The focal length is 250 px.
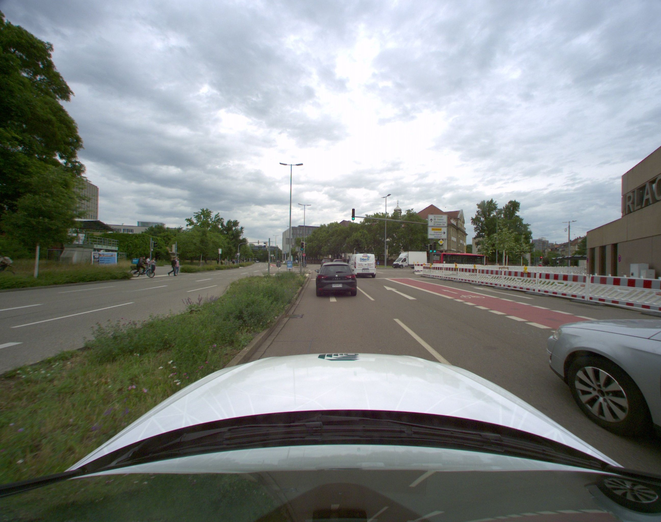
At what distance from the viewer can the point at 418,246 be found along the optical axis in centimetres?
7833

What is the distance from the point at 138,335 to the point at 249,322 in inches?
73.1

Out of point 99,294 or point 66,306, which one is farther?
point 99,294

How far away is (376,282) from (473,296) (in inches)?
280

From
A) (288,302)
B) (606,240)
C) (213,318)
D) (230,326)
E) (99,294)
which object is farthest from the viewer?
(606,240)

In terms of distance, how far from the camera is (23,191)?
15.6 m

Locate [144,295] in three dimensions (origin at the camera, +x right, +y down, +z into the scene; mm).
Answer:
(-8221, 1539, 10695)

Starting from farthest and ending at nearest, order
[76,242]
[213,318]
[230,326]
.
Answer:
[76,242] > [213,318] > [230,326]

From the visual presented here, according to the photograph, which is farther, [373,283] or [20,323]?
[373,283]

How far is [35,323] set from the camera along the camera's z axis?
586 centimetres

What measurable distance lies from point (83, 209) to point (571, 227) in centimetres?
8589

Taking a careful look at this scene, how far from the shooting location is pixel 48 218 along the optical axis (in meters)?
14.0

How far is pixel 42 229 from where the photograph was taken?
13.5m

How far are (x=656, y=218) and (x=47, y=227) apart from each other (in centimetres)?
3345

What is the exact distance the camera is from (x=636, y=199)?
15596 mm

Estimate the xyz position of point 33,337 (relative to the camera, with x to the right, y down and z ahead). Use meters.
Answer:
(-5.65, 1.45, 4.64)

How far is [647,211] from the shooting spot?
47.1 ft

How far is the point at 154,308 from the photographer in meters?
7.48

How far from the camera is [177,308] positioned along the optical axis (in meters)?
7.34

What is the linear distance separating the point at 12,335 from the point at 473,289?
612 inches

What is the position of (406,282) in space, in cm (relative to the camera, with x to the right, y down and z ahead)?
(475, 152, 1651)

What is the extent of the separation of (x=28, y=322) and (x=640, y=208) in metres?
28.0

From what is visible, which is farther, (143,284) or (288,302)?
(143,284)
